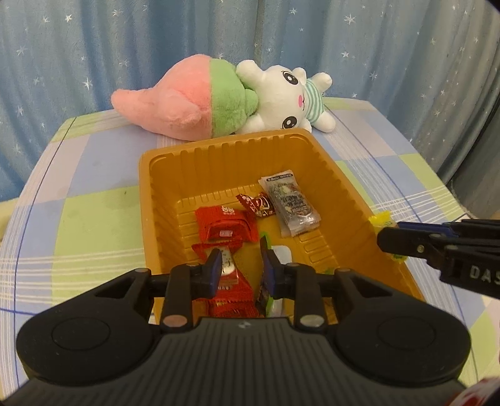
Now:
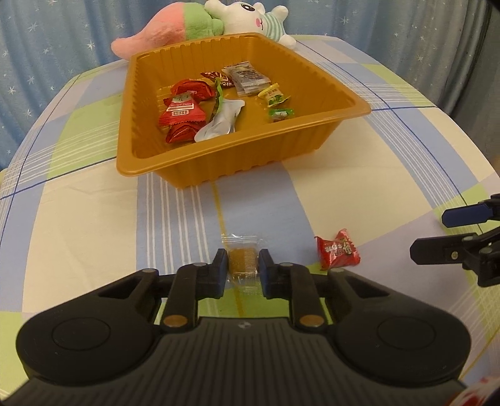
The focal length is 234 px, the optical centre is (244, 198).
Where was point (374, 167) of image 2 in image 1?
hidden
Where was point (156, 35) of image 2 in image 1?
[173, 121]
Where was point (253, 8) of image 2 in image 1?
[296, 80]
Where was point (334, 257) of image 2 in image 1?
out of view
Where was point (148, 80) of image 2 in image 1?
[166, 195]
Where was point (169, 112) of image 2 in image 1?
hidden
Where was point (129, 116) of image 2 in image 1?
hidden
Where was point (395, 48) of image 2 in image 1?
[419, 110]
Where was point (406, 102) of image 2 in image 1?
[441, 218]
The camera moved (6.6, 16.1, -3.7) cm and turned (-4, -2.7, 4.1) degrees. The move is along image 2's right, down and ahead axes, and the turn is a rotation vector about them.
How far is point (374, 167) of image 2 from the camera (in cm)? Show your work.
In image 1: hidden, so can't triangulate
Estimated depth ~ 22.6 cm
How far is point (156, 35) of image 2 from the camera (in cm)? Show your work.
In image 1: (173, 121)
Lens distortion: too large to triangulate
Estimated depth ~ 29.3 cm
